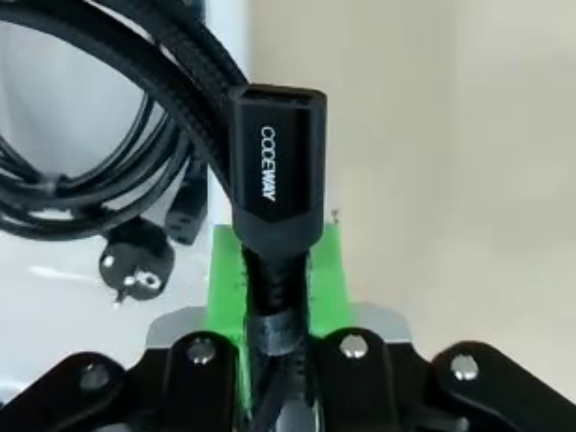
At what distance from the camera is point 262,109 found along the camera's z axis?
0.12 meters

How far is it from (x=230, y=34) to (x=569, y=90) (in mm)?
190

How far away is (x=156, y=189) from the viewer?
325 mm

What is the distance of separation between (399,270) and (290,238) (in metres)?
0.25

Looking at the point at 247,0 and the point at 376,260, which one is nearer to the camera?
the point at 247,0

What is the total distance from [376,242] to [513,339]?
105mm

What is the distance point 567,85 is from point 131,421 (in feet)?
0.94

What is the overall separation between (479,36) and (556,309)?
6.52 inches

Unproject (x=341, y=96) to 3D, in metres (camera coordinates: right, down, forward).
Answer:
(0.027, -0.060, 0.339)

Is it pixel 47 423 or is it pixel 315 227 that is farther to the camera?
pixel 315 227

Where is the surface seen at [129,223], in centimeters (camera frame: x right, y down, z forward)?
(-7.9, 0.4, 33.5)

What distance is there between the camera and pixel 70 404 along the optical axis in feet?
0.34

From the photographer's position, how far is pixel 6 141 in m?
0.36

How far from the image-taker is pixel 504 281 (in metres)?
0.37

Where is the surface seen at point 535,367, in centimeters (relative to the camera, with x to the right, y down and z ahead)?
(15.1, 9.5, 39.1)

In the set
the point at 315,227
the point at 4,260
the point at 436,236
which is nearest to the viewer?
the point at 315,227

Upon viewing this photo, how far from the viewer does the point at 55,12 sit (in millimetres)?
138

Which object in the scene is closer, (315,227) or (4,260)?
(315,227)

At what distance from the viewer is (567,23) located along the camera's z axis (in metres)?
0.31

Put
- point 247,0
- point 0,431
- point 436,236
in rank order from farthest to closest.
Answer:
point 436,236 → point 247,0 → point 0,431

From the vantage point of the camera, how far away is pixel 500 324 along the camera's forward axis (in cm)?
38.2

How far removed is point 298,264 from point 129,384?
0.05 m

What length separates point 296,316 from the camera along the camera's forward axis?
0.15m
